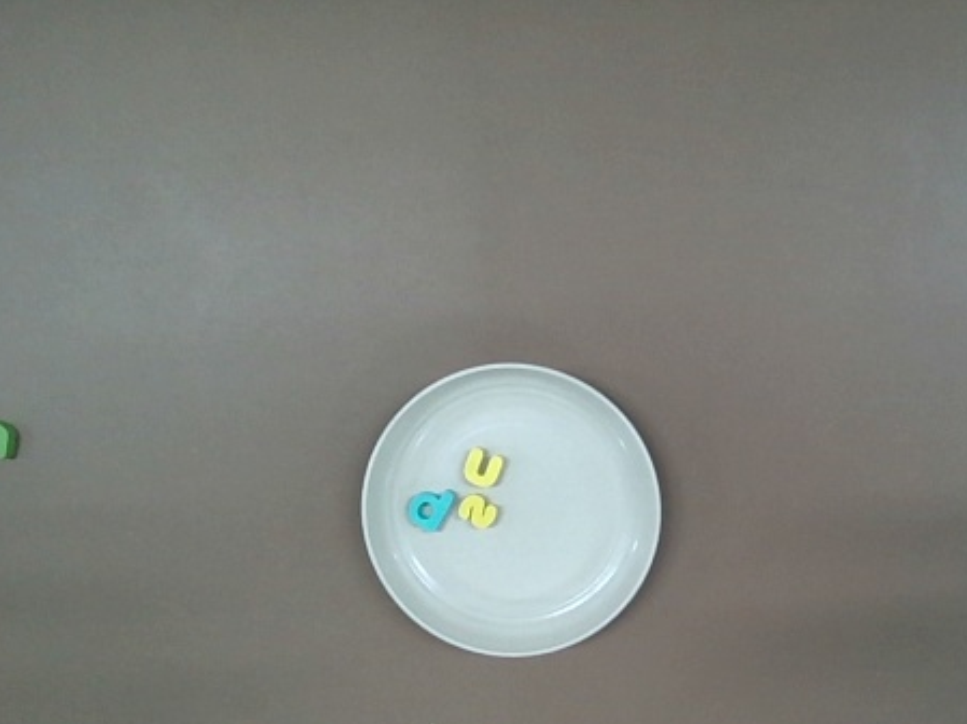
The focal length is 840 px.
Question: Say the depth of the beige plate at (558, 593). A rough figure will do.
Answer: The beige plate at (558, 593) sits about 58 centimetres away.

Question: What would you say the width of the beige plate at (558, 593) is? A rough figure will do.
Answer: About 20 centimetres.

